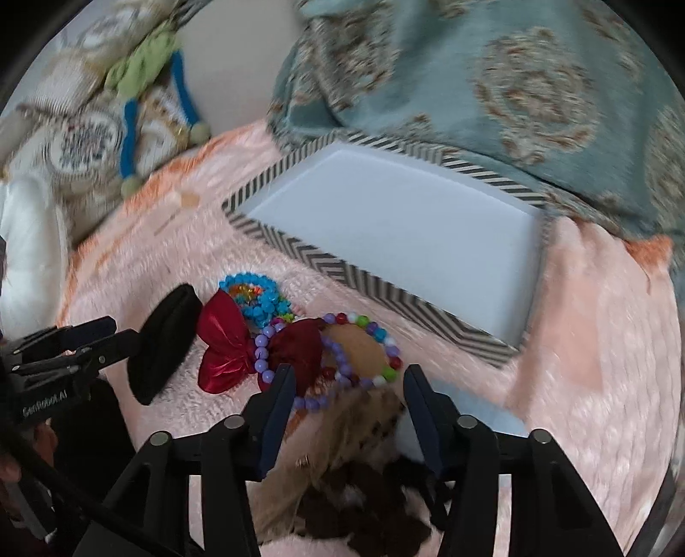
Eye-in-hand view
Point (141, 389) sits 16cm from the camera.
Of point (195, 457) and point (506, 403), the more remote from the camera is point (506, 403).
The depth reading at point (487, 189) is 27cm.
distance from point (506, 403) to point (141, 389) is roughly 28cm
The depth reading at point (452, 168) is 28cm.
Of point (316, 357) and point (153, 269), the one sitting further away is point (153, 269).
